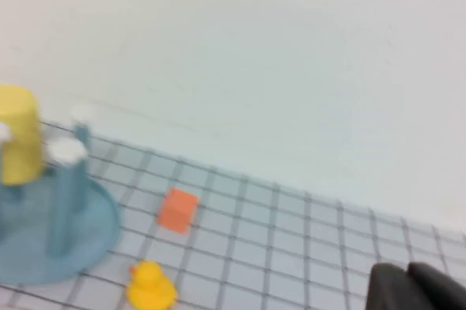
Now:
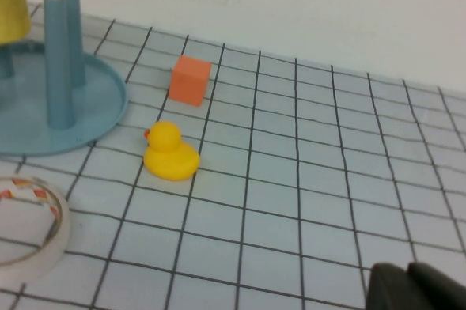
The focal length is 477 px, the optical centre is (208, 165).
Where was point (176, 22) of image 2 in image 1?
[172, 146]
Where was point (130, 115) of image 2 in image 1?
[121, 241]
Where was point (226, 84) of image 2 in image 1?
[211, 209]
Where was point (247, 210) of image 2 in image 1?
out of view
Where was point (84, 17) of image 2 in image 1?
[91, 137]
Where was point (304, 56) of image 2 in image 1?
[283, 182]
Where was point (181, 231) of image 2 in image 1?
out of view
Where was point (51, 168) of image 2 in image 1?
[44, 297]
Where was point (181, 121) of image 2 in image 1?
[165, 249]
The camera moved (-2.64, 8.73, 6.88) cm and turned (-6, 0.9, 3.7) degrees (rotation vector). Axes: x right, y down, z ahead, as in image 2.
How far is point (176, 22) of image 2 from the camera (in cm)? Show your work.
Match in image 1: (172, 146)
Lens distortion: small
Without the rotation = (172, 146) rotated by (6, -0.9, -3.7) degrees = (161, 98)
Parallax in y = 98 − 22 = 76 px
Pixels from centre = 98 − 165 = -67 px
Depth = (focal length × move down − pixels from centre × move ahead) ÷ parallax = (477 × 8.73 − (-67) × 6.88) ÷ 76 = (4164.21 − (-460.96)) ÷ 76 = 4625.17 ÷ 76 = 60.9 cm
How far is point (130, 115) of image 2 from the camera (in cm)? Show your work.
Match in image 1: (121, 241)
Lens distortion: small
Without the rotation = (121, 241) rotated by (6, -0.9, -3.7) degrees = (118, 196)
Parallax in y = 196 − 115 = 81 px
Pixels from centre = 196 − 165 = 31 px
Depth = (focal length × move down − pixels from centre × move ahead) ÷ parallax = (477 × 8.73 − 31 × 6.88) ÷ 81 = (4164.21 − 213.28) ÷ 81 = 3950.93 ÷ 81 = 48.8 cm
